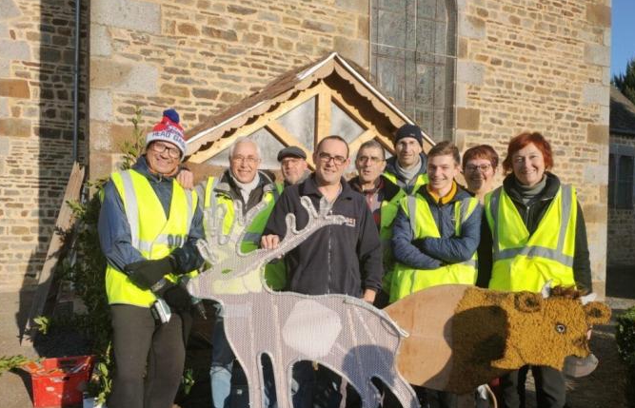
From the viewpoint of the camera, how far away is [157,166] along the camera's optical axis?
3.17 metres

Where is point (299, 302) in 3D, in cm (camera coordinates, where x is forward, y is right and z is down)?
(276, -9, 51)

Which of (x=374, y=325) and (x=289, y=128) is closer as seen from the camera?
(x=374, y=325)

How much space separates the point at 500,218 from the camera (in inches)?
125

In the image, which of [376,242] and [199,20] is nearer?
[376,242]

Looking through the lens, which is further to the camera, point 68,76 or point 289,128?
point 68,76

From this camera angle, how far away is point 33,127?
924 cm

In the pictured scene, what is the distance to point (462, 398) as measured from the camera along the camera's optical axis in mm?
2768

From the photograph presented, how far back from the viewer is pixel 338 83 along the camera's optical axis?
6430 mm

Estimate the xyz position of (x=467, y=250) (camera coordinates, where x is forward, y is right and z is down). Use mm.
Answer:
(3117, 868, 269)

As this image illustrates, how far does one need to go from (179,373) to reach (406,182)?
206 centimetres

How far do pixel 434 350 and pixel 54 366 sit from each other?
138 inches

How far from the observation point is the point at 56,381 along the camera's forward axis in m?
4.37

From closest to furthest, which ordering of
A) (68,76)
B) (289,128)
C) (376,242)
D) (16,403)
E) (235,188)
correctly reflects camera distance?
(376,242), (235,188), (16,403), (289,128), (68,76)

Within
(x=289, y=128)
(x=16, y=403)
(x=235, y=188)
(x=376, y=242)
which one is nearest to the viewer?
(x=376, y=242)

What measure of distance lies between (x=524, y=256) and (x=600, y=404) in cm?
259

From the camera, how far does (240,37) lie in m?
7.23

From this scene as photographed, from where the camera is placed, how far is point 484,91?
9278mm

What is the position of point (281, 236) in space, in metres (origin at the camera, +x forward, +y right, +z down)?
(3.12, -0.21, 0.19)

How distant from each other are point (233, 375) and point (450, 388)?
6.55 ft

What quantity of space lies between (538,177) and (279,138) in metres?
3.54

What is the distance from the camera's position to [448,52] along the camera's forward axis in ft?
30.3

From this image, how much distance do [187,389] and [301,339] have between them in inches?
72.8
